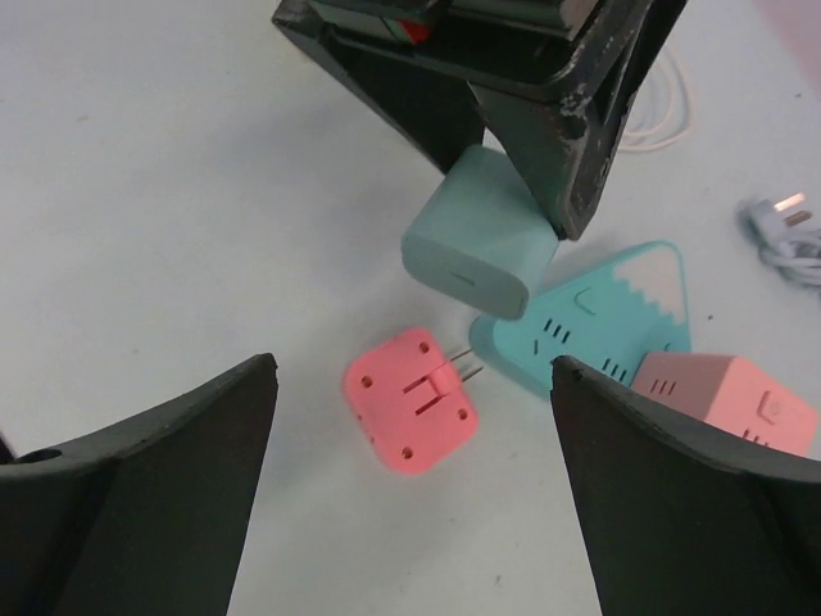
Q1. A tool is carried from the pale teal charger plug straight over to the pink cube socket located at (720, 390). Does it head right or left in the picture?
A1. right

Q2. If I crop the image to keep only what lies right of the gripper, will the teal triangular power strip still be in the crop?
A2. yes

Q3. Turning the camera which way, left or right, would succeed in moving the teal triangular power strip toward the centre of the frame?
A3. right

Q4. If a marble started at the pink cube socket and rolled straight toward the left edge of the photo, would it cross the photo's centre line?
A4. yes

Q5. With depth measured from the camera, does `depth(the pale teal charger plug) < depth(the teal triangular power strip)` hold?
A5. yes

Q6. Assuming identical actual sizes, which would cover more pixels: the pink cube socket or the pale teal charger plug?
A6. the pale teal charger plug

